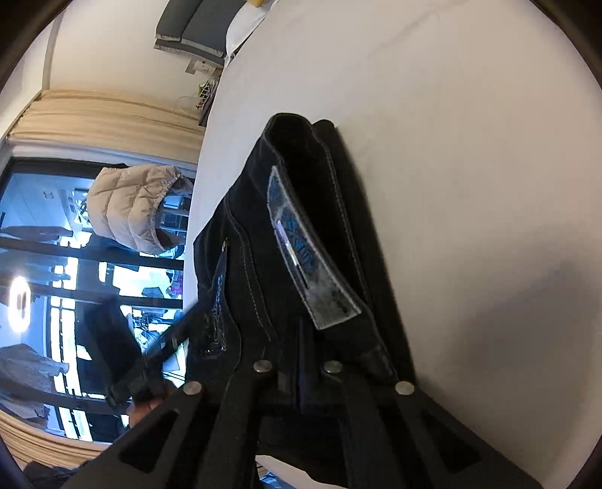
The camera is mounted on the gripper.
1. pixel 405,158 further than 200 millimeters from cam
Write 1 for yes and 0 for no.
0
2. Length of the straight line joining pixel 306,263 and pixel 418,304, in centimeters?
That's roughly 5.7 centimeters.
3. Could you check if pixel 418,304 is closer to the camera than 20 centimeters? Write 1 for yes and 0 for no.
1
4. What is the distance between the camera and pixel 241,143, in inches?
About 13.6 inches.
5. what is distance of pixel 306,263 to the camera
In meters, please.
Close to 0.108 meters.
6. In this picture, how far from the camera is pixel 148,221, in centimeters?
112.9 centimeters.
